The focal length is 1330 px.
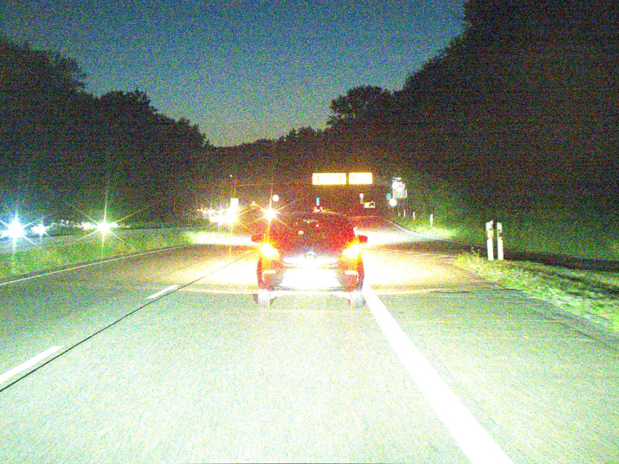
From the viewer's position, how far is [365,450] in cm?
846

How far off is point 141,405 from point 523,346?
622 cm

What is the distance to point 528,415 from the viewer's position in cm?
1004

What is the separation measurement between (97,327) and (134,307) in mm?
3164

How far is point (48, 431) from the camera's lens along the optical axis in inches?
360

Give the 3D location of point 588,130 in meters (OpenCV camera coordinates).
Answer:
(10.59, -3.83, 50.50)

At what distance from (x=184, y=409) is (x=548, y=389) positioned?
3295 millimetres

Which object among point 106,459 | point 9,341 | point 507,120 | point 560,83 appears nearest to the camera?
point 106,459

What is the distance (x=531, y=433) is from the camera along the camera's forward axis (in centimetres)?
922

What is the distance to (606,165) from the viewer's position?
50.7m

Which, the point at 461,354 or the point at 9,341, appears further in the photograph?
the point at 9,341

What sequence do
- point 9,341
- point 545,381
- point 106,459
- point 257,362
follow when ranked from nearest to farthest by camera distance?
point 106,459, point 545,381, point 257,362, point 9,341

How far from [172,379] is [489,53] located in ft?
191

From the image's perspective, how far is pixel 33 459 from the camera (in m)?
8.03

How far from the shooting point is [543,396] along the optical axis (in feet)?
36.4

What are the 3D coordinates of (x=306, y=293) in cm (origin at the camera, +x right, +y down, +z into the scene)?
(-5, 86, 1877)

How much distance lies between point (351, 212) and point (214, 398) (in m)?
8.43

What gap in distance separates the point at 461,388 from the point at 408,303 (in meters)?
10.5

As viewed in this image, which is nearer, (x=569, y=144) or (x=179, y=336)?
(x=179, y=336)

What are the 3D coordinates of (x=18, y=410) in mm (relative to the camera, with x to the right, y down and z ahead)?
(-2206, 1344, 10030)

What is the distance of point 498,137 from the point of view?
207ft

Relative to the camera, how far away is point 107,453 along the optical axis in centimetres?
822

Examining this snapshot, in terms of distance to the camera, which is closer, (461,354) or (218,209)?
(461,354)
